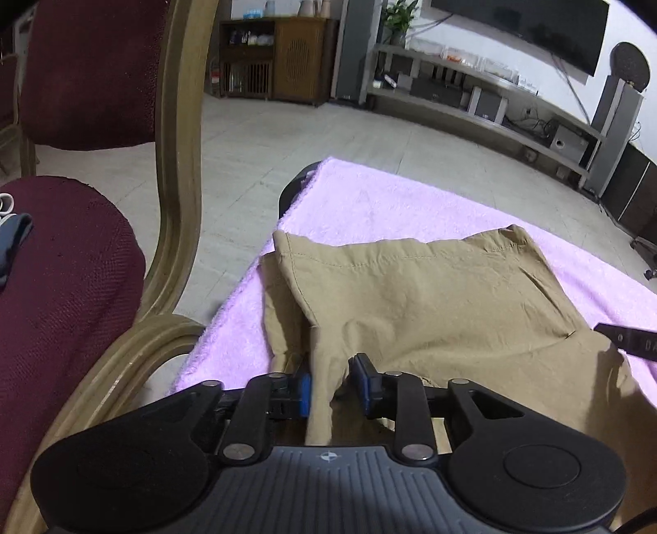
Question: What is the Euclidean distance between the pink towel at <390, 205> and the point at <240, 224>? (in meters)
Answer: 0.675 meters

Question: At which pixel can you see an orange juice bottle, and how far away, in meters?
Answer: I can't tell, because I don't see any orange juice bottle.

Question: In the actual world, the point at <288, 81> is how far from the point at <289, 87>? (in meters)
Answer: 0.040 meters

